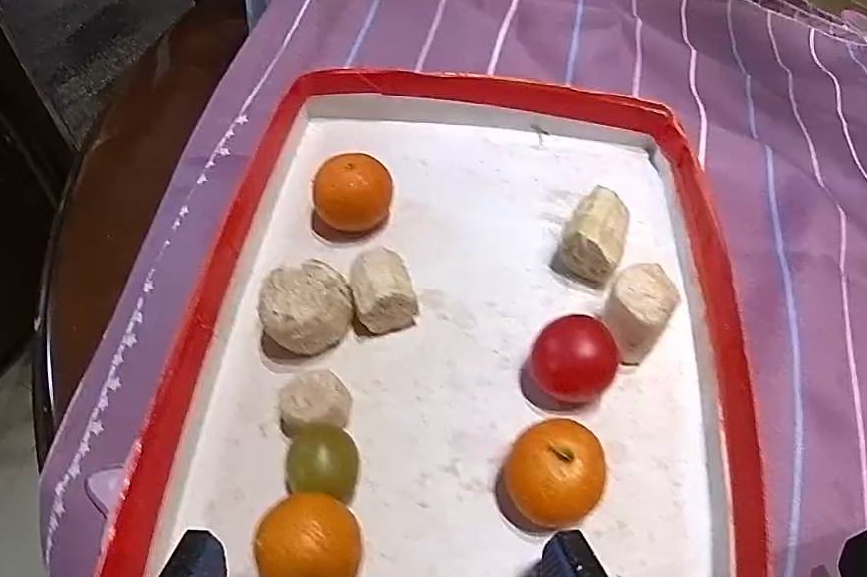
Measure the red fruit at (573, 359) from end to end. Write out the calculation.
Actual size ≈ 3.3 cm
Opposite edges: (554, 398), (595, 317)
Apparent size = √((595 − 554)² + (398 − 317)²) = 91 px
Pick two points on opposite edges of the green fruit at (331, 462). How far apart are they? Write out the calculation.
Actual size ≈ 2.4 cm
Opposite edges: (287, 455), (359, 467)
Apparent size = √((359 − 287)² + (467 − 455)²) = 73 px
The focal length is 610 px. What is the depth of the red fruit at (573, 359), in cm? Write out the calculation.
Distance = focal length × actual size ÷ apparent size = 610 × 3.3 ÷ 91 = 22.1 cm
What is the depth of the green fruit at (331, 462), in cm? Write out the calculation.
Distance = focal length × actual size ÷ apparent size = 610 × 2.4 ÷ 73 = 20.1 cm
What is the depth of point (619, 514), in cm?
20.1
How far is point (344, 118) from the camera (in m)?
0.32
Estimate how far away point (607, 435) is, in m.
0.22
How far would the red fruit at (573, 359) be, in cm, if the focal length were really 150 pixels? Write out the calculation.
Distance = focal length × actual size ÷ apparent size = 150 × 3.3 ÷ 91 = 5.4 cm
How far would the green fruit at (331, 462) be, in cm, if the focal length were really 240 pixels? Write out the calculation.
Distance = focal length × actual size ÷ apparent size = 240 × 2.4 ÷ 73 = 7.9 cm
